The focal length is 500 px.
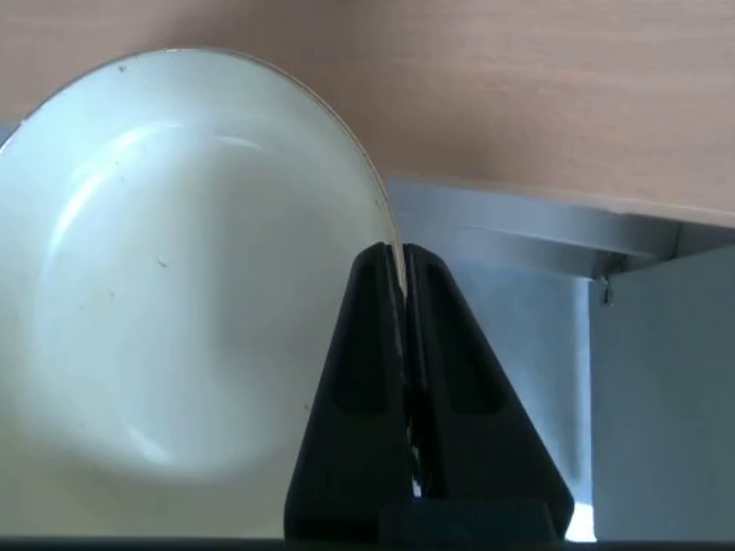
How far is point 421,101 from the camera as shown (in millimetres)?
194

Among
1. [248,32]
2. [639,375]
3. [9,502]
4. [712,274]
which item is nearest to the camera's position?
[9,502]

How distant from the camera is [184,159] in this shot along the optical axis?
171 millimetres

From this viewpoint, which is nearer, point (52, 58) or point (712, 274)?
point (52, 58)

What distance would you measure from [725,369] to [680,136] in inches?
11.10

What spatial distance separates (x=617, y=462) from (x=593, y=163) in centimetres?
59.3

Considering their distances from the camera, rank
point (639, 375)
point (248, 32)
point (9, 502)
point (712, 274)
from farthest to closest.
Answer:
point (639, 375) → point (712, 274) → point (248, 32) → point (9, 502)

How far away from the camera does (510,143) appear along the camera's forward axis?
18.6 centimetres

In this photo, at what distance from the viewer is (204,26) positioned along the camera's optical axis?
216 mm

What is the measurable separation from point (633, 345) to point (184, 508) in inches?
22.69

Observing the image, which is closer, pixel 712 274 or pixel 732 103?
pixel 732 103

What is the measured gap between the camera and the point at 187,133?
0.551 feet

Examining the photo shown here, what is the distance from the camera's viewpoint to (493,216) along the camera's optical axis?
21.43 inches

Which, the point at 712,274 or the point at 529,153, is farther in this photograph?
the point at 712,274

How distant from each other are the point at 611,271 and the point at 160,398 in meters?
0.74

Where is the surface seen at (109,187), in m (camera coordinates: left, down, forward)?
(0.091, -0.031, 0.175)

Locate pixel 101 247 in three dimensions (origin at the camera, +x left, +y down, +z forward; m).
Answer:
(0.094, -0.010, 0.176)

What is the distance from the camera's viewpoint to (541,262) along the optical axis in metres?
0.79

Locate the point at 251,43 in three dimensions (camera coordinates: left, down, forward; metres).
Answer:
(0.048, -0.098, 0.211)

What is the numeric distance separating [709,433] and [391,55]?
15.25 inches

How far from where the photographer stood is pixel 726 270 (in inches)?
15.28

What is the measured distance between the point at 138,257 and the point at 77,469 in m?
0.07

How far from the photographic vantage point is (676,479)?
18.07 inches
